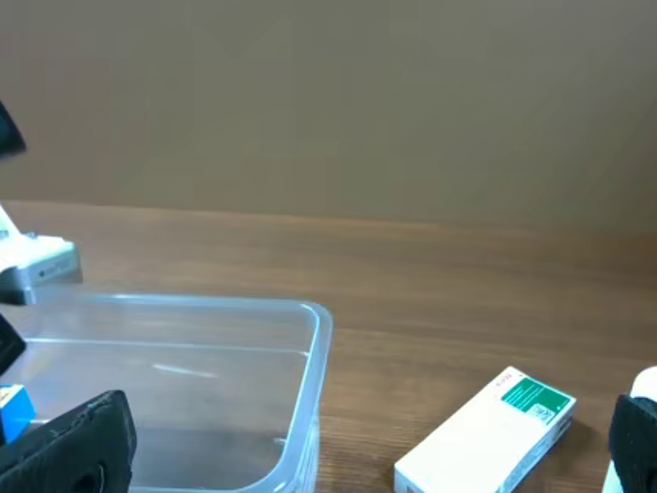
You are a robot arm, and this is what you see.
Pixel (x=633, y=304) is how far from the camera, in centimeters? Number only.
44.3
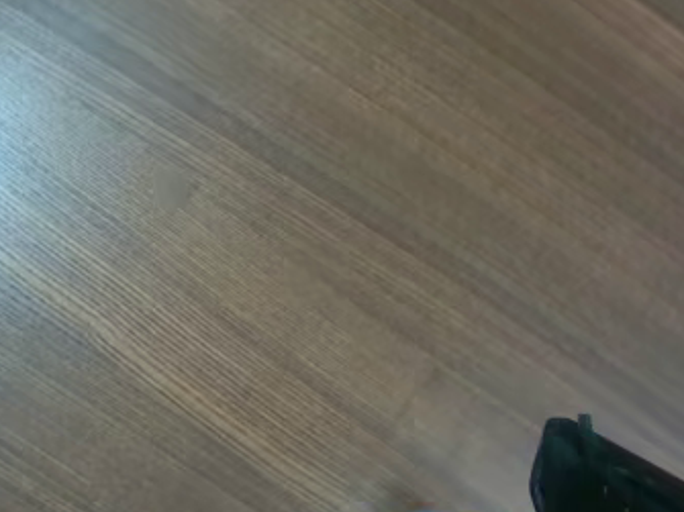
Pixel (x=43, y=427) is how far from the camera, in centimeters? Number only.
31.8
